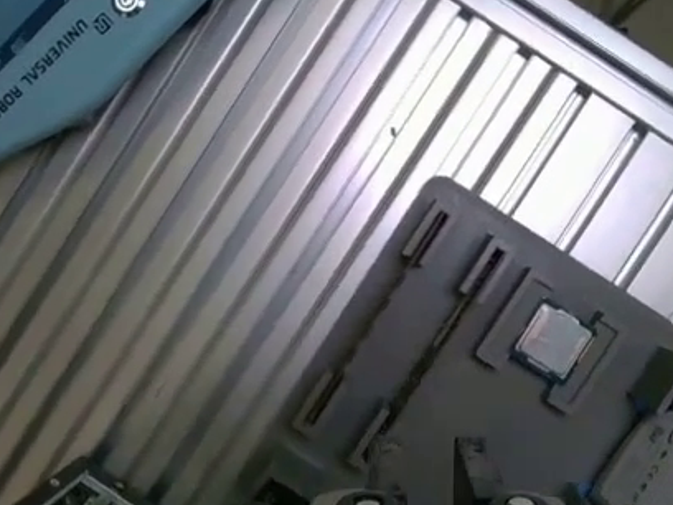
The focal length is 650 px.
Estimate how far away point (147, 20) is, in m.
0.326
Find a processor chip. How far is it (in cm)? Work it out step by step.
Position in the image: (555, 337)
Opposite edges: (534, 372), (570, 314)
Span in pixels = √((570 - 534)² + (372 - 314)²) = 68 px
Real span ≈ 3.7 cm
Distance = focal length × real span / span in pixels = 650 × 3.7 / 68 = 35.4 cm
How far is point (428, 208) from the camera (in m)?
0.354
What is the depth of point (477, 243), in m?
0.361
